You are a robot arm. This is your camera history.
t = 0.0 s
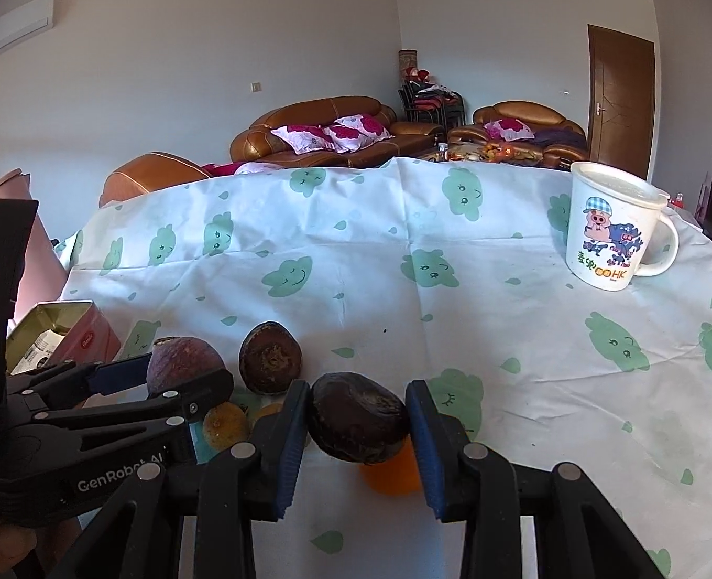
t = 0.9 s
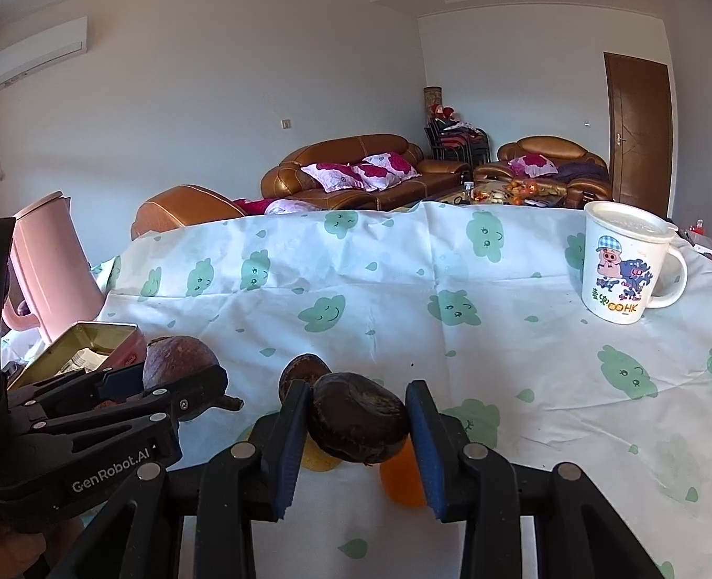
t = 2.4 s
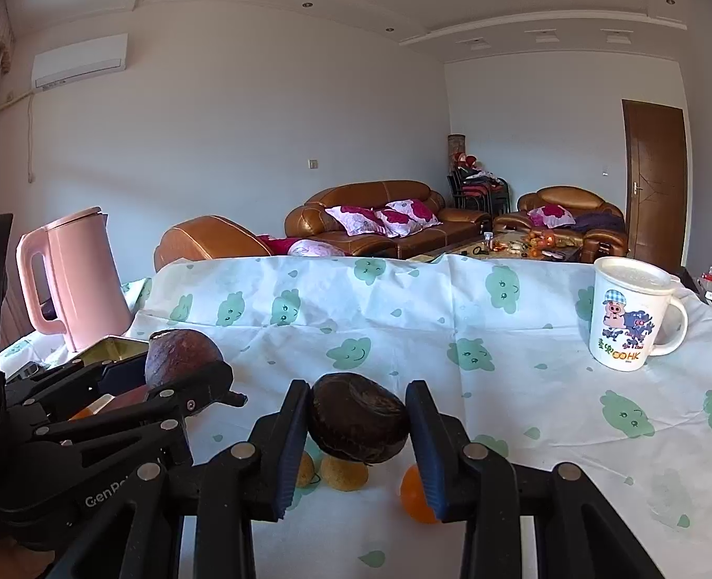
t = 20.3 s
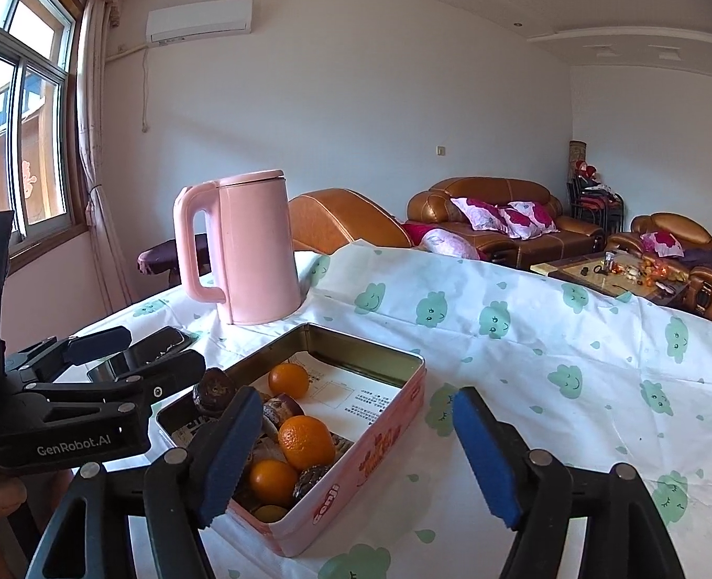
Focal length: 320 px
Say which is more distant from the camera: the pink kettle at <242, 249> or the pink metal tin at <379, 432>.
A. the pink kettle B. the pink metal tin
A. the pink kettle
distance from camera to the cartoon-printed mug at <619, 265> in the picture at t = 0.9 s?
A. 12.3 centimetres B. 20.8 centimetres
B. 20.8 centimetres
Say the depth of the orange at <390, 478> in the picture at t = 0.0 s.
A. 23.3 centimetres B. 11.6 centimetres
B. 11.6 centimetres
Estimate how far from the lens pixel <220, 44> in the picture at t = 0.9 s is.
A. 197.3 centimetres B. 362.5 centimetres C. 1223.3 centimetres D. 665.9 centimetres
A. 197.3 centimetres
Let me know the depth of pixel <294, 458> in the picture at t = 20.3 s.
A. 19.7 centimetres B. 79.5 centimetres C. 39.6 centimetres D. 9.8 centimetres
A. 19.7 centimetres
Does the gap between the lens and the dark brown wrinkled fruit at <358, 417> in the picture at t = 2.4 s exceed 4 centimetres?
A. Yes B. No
A. Yes
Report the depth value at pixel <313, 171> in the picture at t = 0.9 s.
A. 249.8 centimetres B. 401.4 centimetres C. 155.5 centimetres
A. 249.8 centimetres
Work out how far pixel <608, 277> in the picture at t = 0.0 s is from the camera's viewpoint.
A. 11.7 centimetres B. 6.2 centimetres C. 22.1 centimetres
C. 22.1 centimetres
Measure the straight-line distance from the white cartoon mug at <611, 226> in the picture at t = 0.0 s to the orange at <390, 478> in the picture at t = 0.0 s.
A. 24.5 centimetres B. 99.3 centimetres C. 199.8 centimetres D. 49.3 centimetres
A. 24.5 centimetres
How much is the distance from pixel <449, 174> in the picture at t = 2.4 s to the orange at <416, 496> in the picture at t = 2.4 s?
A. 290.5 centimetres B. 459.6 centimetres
B. 459.6 centimetres
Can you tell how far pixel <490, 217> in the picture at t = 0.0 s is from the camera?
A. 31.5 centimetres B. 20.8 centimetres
A. 31.5 centimetres
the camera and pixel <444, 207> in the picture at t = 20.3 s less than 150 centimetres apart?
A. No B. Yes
A. No
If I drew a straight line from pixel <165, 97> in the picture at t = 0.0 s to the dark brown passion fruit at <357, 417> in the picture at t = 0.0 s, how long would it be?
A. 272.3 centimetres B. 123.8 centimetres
A. 272.3 centimetres
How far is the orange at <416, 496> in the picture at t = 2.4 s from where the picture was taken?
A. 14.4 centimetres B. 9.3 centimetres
A. 14.4 centimetres
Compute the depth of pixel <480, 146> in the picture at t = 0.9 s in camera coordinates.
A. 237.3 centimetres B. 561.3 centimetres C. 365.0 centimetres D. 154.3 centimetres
C. 365.0 centimetres
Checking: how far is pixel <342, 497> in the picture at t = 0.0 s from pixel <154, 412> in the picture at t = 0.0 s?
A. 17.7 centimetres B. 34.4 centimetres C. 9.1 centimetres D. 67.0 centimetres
C. 9.1 centimetres
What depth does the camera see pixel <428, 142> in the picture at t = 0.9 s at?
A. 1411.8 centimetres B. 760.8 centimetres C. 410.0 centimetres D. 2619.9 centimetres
C. 410.0 centimetres
